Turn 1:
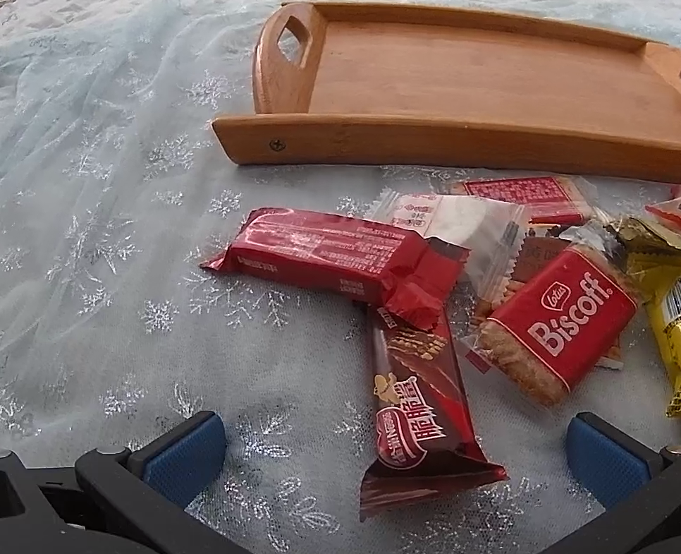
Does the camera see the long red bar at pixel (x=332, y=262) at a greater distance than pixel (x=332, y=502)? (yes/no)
yes
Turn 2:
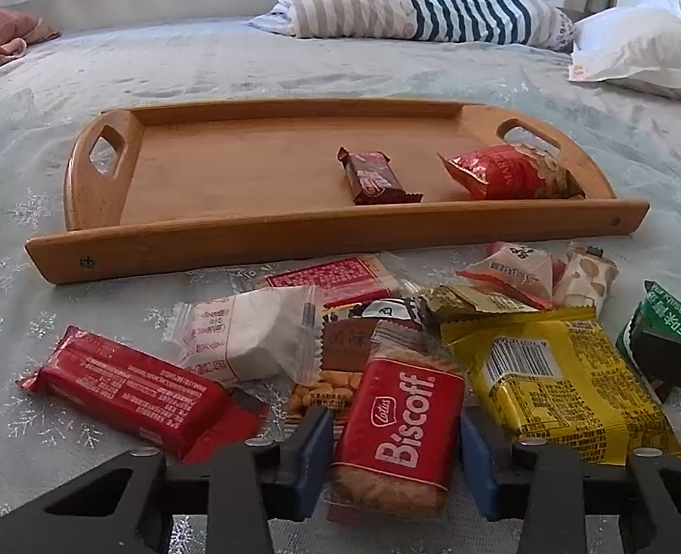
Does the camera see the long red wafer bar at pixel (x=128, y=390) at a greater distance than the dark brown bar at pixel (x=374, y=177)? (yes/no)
no
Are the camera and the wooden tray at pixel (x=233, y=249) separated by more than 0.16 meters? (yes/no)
yes
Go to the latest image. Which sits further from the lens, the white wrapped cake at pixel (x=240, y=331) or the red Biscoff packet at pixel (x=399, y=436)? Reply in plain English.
It would be the white wrapped cake.
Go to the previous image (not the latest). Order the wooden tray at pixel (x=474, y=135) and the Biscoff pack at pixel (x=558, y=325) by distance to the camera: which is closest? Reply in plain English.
Should be the Biscoff pack.
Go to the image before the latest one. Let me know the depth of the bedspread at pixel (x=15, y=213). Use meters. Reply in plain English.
Approximately 0.229 meters.
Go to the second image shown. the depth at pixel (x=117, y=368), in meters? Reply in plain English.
Depth: 0.170 meters.
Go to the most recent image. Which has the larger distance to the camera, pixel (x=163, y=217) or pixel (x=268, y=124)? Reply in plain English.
Pixel (x=268, y=124) lies farther out.
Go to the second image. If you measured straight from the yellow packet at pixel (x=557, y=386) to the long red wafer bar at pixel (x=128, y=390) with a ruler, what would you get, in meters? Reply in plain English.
0.145 meters
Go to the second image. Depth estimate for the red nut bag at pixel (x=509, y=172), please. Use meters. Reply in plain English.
Close to 0.306 meters.
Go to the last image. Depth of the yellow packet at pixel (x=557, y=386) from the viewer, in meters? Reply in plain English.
The camera is 0.169 meters from the yellow packet at pixel (x=557, y=386).
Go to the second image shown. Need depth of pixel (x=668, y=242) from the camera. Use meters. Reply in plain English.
Approximately 0.314 meters.
